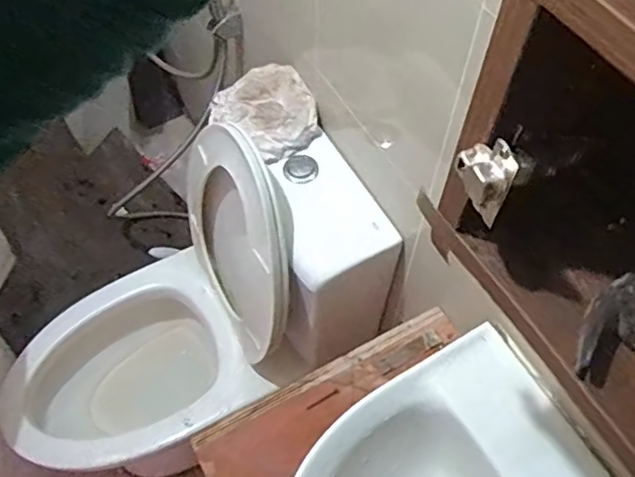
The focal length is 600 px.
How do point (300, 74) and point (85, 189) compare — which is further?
point (85, 189)

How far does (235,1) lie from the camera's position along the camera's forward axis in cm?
111.3

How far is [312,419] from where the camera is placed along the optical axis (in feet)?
2.484

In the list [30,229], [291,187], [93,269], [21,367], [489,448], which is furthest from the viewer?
[93,269]

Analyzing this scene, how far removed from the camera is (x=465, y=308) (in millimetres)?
850

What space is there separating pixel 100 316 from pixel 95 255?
0.804 feet

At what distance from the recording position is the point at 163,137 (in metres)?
1.834

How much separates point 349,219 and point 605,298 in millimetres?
519

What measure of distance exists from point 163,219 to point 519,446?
1.051 m

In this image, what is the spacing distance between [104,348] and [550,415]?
868 mm

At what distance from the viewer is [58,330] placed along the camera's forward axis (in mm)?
1096

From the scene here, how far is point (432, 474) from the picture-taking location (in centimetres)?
73.3

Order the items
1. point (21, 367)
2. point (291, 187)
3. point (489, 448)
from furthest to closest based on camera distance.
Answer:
1. point (21, 367)
2. point (291, 187)
3. point (489, 448)

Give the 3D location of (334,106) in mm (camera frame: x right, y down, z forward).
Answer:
(27, -215, 978)

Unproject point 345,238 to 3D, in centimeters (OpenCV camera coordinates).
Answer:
(4.1, 0.1, 86.5)

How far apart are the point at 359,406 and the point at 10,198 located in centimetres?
78.4

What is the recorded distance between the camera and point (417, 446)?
2.426 ft

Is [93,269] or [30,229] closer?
[30,229]

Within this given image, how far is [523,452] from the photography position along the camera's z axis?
662 mm

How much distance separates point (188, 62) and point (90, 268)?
0.769 m

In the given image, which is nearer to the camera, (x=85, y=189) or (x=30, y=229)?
(x=30, y=229)

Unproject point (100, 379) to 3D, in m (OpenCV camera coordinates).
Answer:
(-0.450, 0.292, 1.248)

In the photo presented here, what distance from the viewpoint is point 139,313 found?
3.930ft
